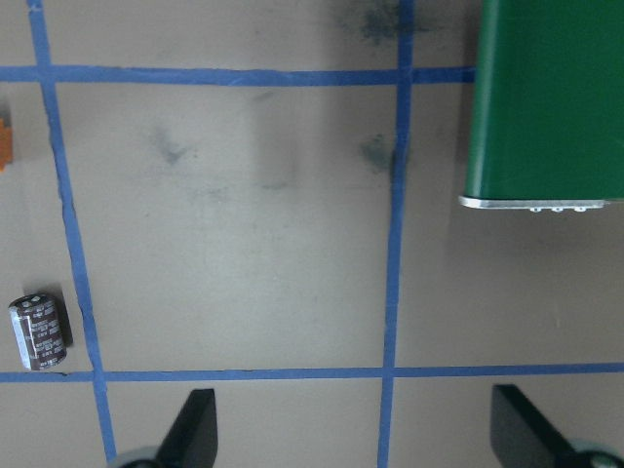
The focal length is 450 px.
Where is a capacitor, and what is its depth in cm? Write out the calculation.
Pixel: (33, 312)
Endpoints: (29, 296), (47, 368)
Apparent span = √((47 - 29)² + (368 - 296)²) = 74 px
True span ≈ 5.6 cm
Depth = focal length × true span / apparent span = 450 × 5.6 / 74 = 34.1 cm
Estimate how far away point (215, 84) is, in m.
0.309
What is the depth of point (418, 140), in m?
0.324
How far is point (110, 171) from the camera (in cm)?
32.4
